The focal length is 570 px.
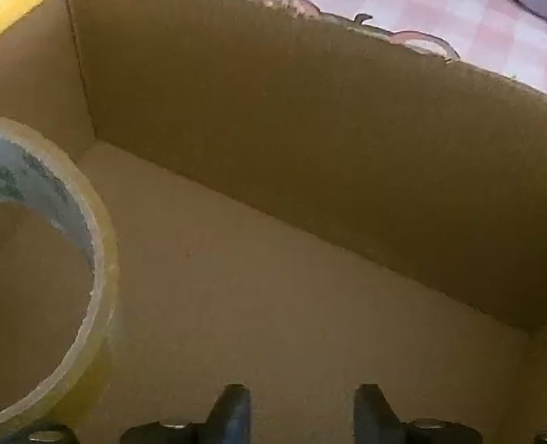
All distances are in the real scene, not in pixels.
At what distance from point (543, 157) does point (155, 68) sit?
0.152 meters

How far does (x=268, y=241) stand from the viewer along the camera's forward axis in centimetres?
26.3

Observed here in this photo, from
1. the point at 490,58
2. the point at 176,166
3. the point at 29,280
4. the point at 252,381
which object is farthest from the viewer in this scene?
the point at 490,58

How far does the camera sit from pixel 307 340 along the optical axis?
236mm

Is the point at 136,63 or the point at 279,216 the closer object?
the point at 136,63

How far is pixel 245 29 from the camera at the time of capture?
193 millimetres

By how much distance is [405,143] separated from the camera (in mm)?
194

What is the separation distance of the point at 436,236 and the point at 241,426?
5.23 inches

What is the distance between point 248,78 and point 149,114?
0.066m

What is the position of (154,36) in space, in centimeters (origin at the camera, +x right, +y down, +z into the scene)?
(-4.6, -7.2, 21.5)

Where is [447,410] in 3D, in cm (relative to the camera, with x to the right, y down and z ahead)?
(7.0, 7.5, 21.9)

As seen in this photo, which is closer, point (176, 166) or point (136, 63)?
point (136, 63)

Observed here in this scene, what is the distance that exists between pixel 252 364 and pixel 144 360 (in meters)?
0.044

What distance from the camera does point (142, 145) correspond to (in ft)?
0.909

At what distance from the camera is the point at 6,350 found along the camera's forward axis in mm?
226

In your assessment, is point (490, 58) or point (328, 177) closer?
point (328, 177)

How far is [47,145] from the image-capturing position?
145mm

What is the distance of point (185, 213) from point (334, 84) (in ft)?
0.356

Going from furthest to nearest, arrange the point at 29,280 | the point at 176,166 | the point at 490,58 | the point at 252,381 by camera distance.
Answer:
the point at 490,58 > the point at 176,166 > the point at 29,280 > the point at 252,381

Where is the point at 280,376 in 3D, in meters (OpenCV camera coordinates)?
(0.003, 0.061, 0.227)

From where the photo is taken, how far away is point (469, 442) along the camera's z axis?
0.086 meters

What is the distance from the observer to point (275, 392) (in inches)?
8.76

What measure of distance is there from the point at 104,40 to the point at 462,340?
7.82 inches
